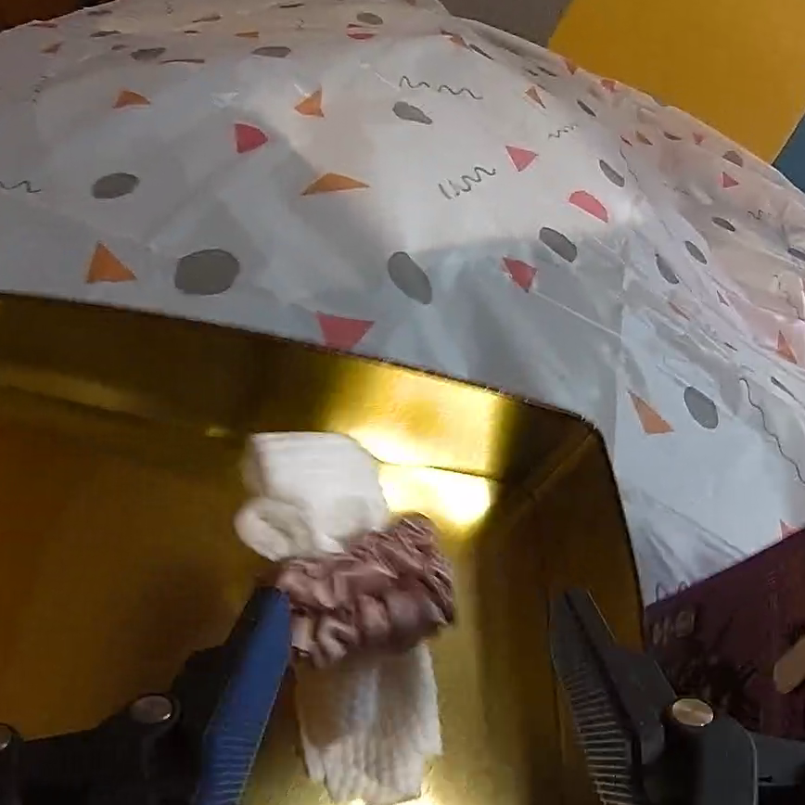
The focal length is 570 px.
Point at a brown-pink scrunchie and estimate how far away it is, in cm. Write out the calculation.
Location: (384, 593)
Endpoints: (347, 544), (388, 651)
Apparent span = sqrt((388 - 347)^2 + (651 - 544)^2) = 115 px
Physical span: about 3.1 cm
Distance from the camera = focal length * physical span / apparent span = 570 * 3.1 / 115 = 15.4 cm
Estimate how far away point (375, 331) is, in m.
0.25
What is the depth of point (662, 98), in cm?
66.4
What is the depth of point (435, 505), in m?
0.22
